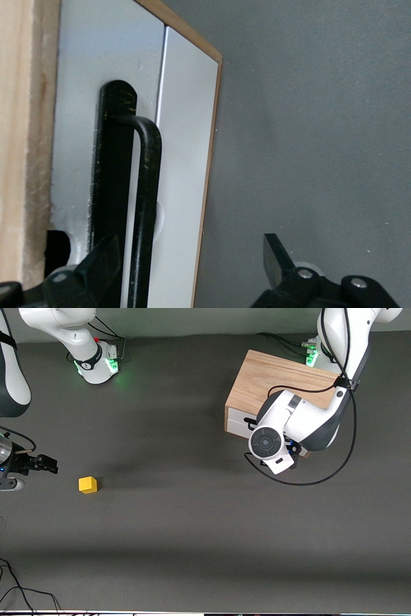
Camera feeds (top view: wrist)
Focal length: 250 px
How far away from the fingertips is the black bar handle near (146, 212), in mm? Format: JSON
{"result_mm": 42}

